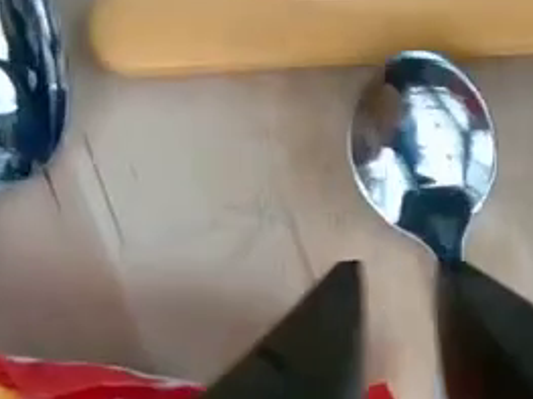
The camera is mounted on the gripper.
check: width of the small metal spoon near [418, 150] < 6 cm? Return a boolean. True
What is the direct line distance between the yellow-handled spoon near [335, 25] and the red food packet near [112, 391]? Approximately 9.1 cm.
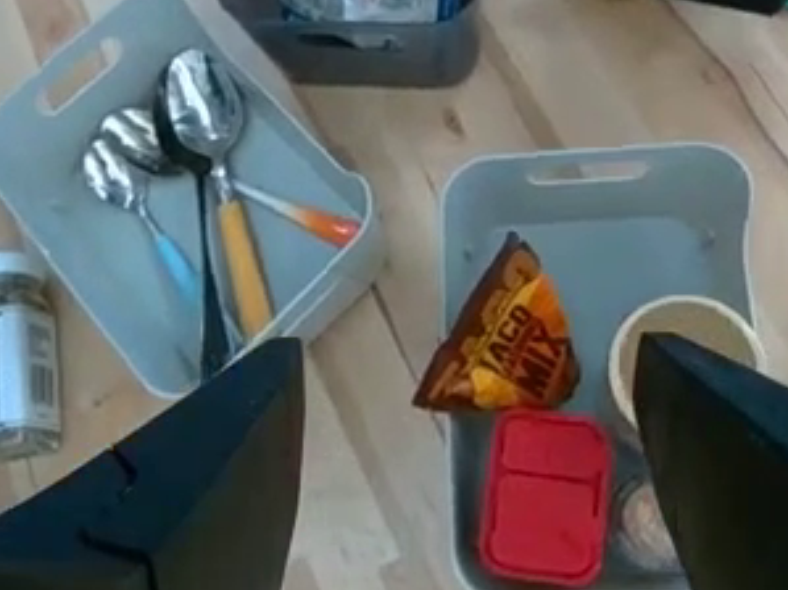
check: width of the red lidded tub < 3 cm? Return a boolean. False
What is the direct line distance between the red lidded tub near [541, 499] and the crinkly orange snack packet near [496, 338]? Approximately 6.9 cm.
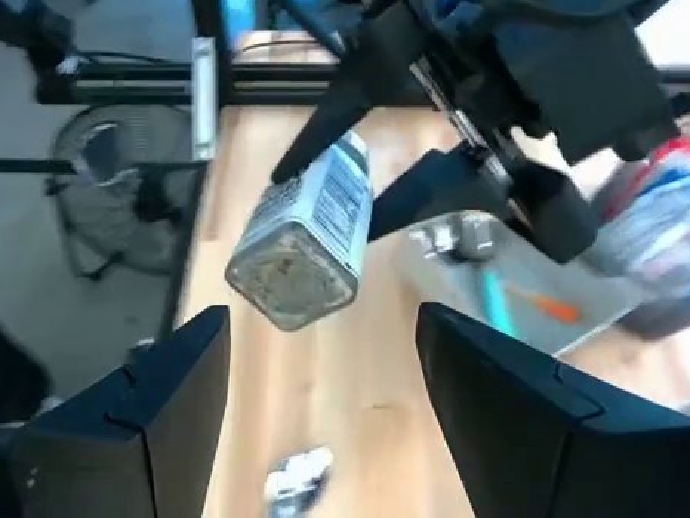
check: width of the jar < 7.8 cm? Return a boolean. True
